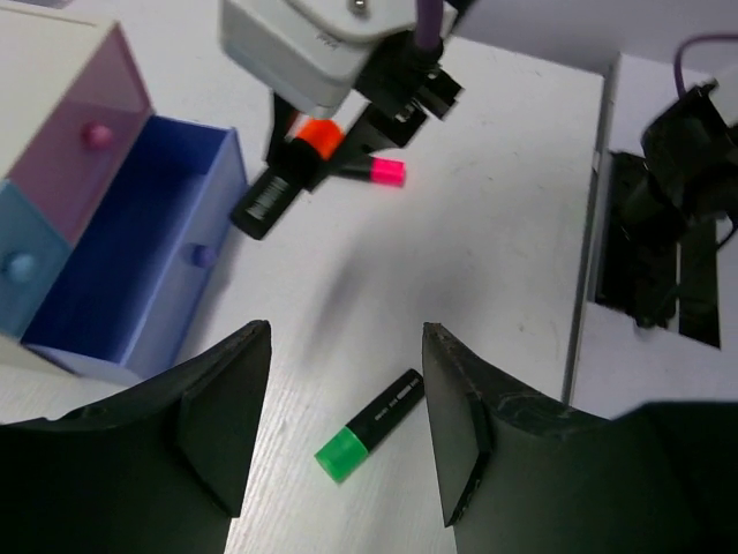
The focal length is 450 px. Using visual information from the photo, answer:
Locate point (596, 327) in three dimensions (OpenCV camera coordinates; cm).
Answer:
(21.3, 4.1, 40.6)

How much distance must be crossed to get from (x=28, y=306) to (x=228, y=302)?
14.8cm

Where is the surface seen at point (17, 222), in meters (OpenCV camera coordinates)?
(-0.209, -0.036, 0.273)

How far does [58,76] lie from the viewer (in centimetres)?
30.0

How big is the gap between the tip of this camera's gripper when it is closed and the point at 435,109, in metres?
0.100

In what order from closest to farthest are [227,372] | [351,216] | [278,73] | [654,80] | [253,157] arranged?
1. [227,372]
2. [278,73]
3. [351,216]
4. [253,157]
5. [654,80]

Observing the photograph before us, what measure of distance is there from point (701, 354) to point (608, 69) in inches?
16.39

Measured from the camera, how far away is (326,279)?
418mm

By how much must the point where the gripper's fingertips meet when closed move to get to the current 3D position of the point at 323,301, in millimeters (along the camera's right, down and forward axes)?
(-28, 2, 258)

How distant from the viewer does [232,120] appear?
507 millimetres

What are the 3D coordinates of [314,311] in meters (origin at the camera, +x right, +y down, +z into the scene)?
(-0.041, 0.026, 0.402)

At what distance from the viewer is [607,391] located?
0.379m

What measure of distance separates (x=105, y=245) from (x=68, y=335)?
9.0cm

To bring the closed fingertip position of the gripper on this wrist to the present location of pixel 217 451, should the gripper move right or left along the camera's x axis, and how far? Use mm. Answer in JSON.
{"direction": "left", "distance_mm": 26}

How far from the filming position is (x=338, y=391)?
370mm

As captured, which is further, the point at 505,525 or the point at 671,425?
the point at 505,525

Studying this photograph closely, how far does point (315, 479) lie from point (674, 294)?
36.2 centimetres

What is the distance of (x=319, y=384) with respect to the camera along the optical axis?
371 mm

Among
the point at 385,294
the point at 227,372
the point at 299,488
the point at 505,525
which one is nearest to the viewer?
the point at 505,525

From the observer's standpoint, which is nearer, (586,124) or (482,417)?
(482,417)

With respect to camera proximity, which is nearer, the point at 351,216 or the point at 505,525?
the point at 505,525

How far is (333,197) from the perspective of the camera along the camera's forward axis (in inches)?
18.22

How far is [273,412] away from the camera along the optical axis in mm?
359

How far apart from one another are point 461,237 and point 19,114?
0.361 meters

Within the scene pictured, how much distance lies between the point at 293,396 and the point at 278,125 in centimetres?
21.6

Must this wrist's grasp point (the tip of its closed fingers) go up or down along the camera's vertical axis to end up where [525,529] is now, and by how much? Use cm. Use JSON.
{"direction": "down", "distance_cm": 1.7}

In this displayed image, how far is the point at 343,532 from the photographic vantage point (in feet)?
1.055
